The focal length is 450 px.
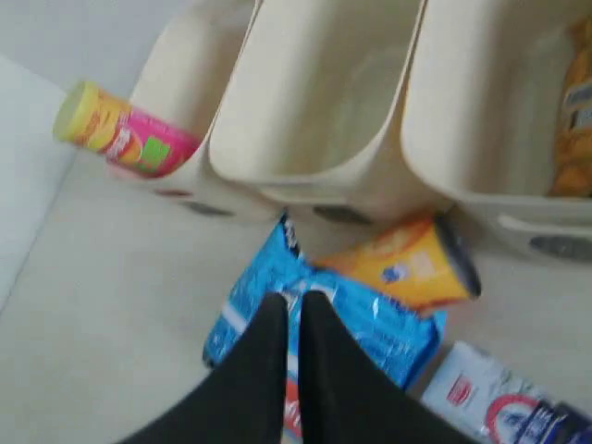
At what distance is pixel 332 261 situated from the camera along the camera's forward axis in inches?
14.52

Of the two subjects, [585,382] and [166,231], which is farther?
[166,231]

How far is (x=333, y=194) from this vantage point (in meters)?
0.321

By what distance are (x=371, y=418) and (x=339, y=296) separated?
234mm

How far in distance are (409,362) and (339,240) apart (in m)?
0.167

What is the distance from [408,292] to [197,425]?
270mm

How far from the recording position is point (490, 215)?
0.826ft

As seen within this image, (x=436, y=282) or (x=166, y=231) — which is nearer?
(x=436, y=282)

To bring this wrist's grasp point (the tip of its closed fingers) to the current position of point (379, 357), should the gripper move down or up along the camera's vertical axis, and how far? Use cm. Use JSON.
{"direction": "down", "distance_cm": 6.7}

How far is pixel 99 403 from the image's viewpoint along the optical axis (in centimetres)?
57.2

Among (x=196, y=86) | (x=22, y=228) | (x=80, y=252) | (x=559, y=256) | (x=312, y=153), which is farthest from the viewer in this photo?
(x=22, y=228)

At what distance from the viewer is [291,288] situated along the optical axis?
0.310 metres

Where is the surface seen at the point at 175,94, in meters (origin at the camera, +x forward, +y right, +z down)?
(0.575, -0.149, -0.136)

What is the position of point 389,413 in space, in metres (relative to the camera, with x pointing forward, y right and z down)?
(0.067, 0.014, 0.031)

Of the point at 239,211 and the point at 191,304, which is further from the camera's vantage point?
the point at 191,304

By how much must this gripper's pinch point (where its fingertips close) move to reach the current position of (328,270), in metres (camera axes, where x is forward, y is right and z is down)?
(0.191, 0.024, 0.014)

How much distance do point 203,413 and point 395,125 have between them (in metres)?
0.238

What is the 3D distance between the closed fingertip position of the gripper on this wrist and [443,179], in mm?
188

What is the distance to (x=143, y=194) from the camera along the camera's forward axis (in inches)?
28.49

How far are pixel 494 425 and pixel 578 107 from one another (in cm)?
21.9

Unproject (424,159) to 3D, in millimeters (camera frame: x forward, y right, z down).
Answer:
(263, 75, -25)

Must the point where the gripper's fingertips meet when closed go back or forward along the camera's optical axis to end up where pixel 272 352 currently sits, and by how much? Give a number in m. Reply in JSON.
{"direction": "back", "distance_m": 0.034}

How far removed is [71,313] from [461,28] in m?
0.669

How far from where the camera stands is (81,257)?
76.3 centimetres

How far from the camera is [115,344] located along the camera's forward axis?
604mm

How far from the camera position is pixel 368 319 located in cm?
29.4

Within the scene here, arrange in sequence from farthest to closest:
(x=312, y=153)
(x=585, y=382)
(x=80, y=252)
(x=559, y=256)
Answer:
(x=80, y=252)
(x=312, y=153)
(x=559, y=256)
(x=585, y=382)
